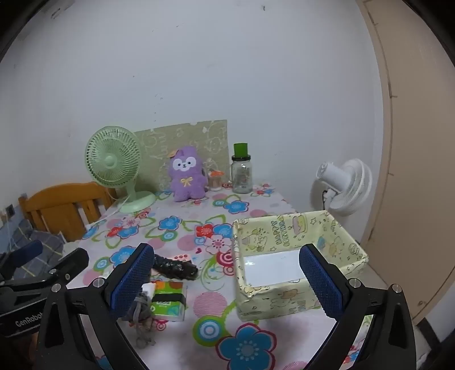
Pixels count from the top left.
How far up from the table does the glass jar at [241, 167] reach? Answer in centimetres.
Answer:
I'd say 13.2 centimetres.
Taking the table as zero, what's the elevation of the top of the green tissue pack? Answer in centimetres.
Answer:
It reaches 2.5 centimetres.
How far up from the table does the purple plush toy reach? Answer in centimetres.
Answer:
It stands 16.4 centimetres high.
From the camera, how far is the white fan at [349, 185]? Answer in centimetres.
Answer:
I'd estimate 64.4 centimetres.
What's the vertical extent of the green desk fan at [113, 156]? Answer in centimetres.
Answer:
I'd say 30.0 centimetres.
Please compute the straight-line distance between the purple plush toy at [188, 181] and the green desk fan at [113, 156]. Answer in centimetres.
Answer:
~28.5 centimetres
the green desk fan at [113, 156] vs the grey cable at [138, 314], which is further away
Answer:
The green desk fan lies farther out.
